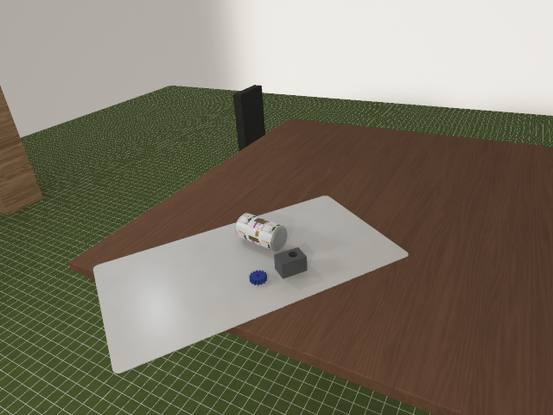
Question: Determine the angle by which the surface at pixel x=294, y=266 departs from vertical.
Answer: ~0 degrees.

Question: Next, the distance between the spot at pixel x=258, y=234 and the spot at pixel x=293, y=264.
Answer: ~130 mm.

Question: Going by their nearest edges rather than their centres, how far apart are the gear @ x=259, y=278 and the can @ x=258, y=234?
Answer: ~73 mm.

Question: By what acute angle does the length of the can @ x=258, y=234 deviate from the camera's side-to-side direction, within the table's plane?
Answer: ~38 degrees.

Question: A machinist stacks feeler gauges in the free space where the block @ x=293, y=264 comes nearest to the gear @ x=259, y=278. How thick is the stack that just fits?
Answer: ~30 mm.

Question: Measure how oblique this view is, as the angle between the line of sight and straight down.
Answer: ~61 degrees.

